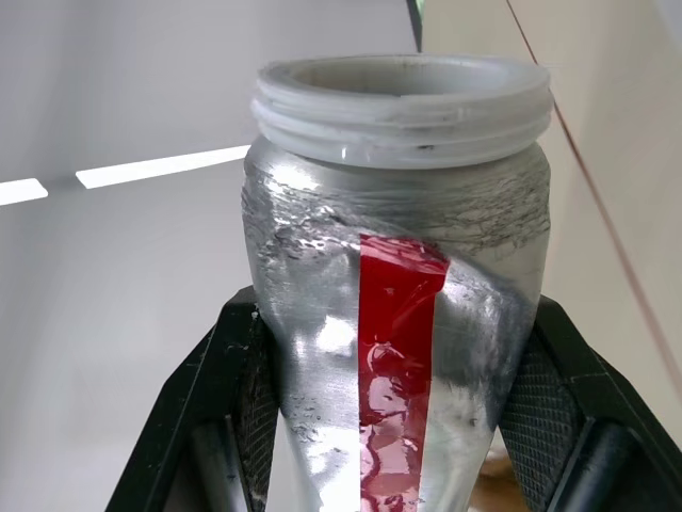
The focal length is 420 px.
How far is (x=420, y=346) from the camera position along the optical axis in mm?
60

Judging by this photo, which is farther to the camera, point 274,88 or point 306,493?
point 306,493

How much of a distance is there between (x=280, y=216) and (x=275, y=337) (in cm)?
2.1

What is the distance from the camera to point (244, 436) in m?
0.06

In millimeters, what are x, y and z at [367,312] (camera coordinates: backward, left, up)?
(-59, -4, -8)

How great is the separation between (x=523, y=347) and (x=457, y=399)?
0.01 meters

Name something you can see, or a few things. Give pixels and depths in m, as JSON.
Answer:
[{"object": "jar", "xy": [400, 268], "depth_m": 0.056}]

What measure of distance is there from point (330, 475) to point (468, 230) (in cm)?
5.4

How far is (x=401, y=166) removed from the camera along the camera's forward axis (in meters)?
0.05

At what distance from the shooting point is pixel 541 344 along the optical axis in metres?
0.07

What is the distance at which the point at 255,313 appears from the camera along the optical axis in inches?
2.80

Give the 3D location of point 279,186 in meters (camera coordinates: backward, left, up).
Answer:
(-0.059, 0.009, 0.010)

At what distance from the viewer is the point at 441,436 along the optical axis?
0.07 m

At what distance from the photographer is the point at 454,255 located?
5.7 cm

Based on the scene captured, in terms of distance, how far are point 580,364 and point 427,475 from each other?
34 mm

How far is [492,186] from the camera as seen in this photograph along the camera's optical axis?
55mm

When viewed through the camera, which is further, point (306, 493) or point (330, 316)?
point (306, 493)
